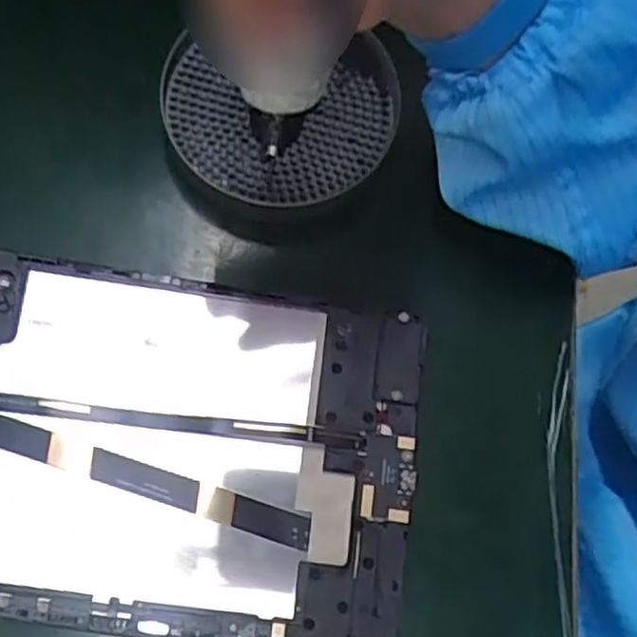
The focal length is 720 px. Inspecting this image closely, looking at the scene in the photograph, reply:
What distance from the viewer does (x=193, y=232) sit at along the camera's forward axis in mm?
354

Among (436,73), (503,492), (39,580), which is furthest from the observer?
(503,492)

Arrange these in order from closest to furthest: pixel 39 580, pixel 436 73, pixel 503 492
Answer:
pixel 39 580, pixel 436 73, pixel 503 492

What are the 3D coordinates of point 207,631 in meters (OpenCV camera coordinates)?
(-0.044, 0.124, 0.269)

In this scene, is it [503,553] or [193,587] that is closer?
[193,587]

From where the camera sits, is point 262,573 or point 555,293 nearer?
point 262,573

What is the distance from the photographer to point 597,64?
11.27 inches

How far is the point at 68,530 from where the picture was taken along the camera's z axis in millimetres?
277

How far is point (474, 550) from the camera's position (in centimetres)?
32.4

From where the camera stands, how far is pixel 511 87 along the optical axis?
0.945 feet

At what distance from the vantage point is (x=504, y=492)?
0.341m

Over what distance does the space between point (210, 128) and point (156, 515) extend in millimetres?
188

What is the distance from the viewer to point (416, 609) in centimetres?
30.5

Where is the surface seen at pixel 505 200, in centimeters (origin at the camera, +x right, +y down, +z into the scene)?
(7.9, -4.9, 32.4)

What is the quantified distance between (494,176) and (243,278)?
12.2 cm

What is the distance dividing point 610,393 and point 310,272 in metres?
0.181

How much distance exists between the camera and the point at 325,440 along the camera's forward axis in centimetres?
30.0

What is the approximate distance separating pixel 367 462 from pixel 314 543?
41 mm

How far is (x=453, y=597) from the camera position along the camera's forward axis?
1.018ft

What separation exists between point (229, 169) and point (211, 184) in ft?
0.038

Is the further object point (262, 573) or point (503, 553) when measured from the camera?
point (503, 553)

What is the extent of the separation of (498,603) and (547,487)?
0.061 m

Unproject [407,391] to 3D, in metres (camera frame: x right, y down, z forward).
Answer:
(0.038, 0.032, 0.312)
